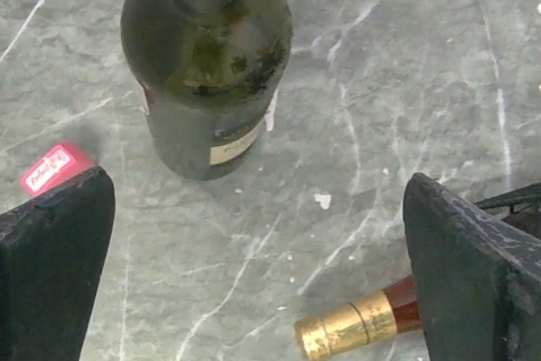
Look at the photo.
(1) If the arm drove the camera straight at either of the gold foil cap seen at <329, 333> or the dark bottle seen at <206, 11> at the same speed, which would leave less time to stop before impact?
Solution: The dark bottle
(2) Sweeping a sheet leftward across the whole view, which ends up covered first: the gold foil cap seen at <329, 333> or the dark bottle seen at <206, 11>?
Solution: The gold foil cap
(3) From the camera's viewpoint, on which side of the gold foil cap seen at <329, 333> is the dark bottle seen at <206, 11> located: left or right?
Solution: Left
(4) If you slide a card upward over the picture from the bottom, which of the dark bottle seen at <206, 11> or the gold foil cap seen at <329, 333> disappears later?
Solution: The dark bottle
